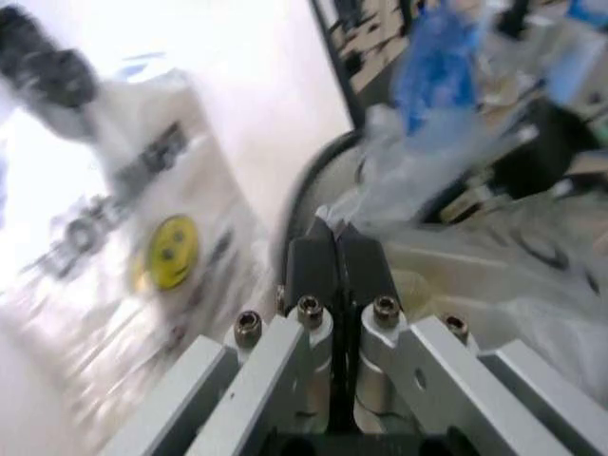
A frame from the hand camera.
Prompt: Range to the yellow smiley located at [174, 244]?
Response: ~0.425 meters

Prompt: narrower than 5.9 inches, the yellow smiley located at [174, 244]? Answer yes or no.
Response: Yes

